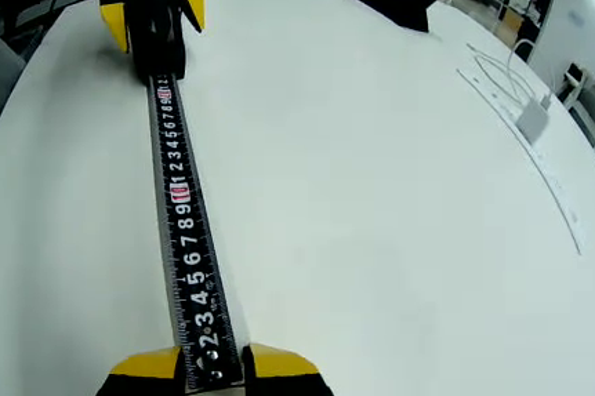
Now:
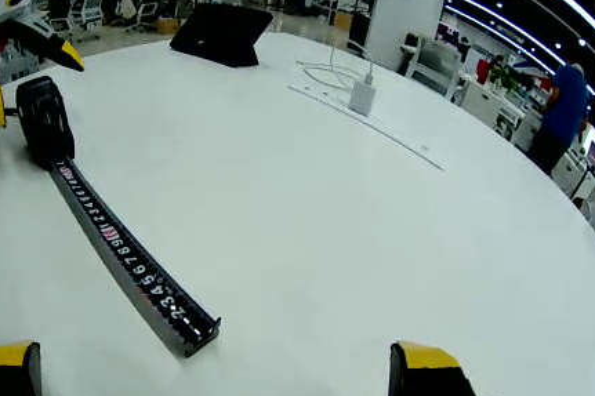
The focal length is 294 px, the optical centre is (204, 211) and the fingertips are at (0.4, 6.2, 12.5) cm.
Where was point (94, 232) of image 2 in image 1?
[160, 185]
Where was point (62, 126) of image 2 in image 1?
[173, 38]
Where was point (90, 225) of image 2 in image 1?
[160, 173]
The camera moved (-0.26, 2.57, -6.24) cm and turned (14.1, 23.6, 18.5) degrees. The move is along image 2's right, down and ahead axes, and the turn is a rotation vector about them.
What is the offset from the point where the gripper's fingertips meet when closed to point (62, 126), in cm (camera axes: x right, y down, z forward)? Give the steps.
Match in image 1: (173, 38)
Lens distortion: too large to triangulate
Depth: about 26.1 cm
Right of the camera: about -14.2 cm
Down from the camera: about -8.5 cm
Offset = (right, down, depth) - fingertips = (-14.2, -8.5, 26.1) - (0.4, 6.2, 12.5) = (-14.6, -14.7, 13.6) cm
Between the fingers? no
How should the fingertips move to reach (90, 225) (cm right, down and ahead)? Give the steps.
Match in image 1: (160, 173)
Lens distortion: too large to triangulate
Depth: about 21.3 cm
Right of the camera: about -8.7 cm
Down from the camera: about 1.1 cm
Offset = (right, down, depth) - fingertips = (-8.7, 1.1, 21.3) - (0.4, 6.2, 12.5) = (-9.1, -5.1, 8.8) cm
Between the fingers? no
